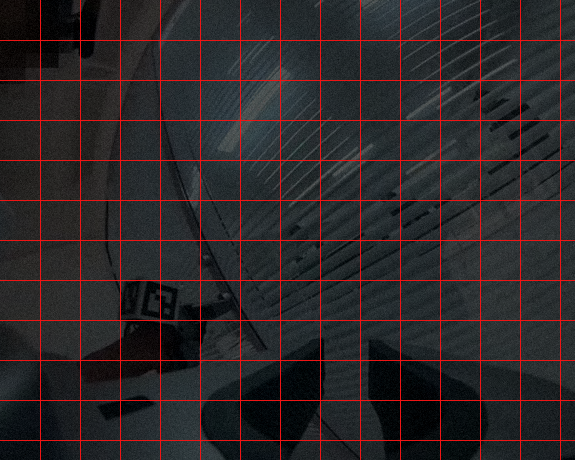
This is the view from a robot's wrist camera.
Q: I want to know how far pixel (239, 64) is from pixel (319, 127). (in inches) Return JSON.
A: {"answer_in": 9.3}
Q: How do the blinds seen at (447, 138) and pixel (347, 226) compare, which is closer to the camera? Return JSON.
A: {"answer": "blinds seen at (447, 138)"}
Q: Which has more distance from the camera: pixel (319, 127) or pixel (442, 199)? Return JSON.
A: {"answer": "pixel (319, 127)"}
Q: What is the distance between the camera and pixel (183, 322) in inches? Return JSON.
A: {"answer_in": 11.6}
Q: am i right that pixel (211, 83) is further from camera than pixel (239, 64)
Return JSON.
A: {"answer": true}
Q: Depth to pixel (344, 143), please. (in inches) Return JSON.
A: {"answer_in": 9.2}
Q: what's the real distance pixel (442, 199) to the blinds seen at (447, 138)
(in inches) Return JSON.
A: {"answer_in": 2.7}
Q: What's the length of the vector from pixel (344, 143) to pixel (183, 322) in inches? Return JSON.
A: {"answer_in": 13.6}
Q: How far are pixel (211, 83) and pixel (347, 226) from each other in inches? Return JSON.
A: {"answer_in": 16.4}
